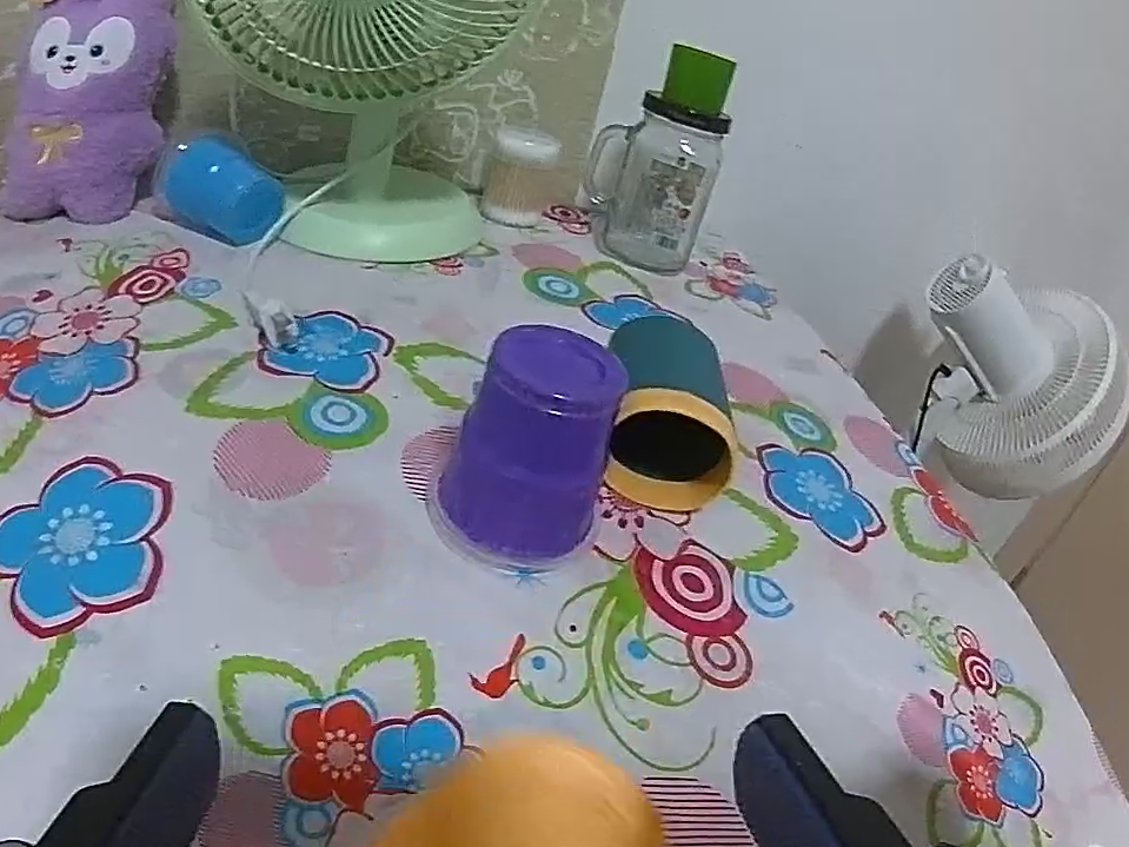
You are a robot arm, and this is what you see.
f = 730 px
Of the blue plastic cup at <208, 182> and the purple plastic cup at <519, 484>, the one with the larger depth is the blue plastic cup.
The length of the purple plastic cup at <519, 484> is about 96mm.
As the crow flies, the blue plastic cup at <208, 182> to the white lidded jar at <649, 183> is 330mm.
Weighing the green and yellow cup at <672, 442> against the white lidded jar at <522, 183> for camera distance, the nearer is the green and yellow cup.
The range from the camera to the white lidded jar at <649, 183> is 513mm.
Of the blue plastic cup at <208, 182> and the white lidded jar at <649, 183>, the white lidded jar is taller.
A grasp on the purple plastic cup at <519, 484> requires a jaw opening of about 57mm.
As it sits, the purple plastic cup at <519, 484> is 80mm tall.
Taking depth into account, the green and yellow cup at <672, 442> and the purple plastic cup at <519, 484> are 134mm apart.
